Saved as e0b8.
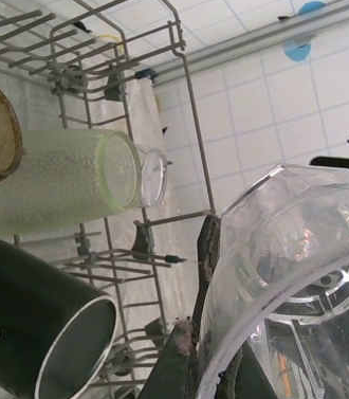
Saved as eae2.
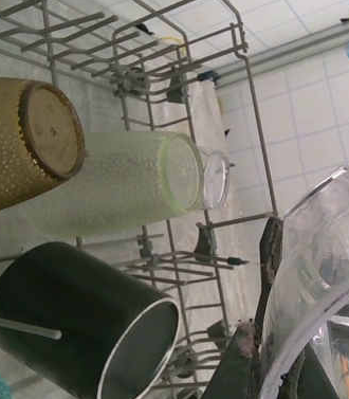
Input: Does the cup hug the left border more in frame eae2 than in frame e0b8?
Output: no
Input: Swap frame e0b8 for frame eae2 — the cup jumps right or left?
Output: right
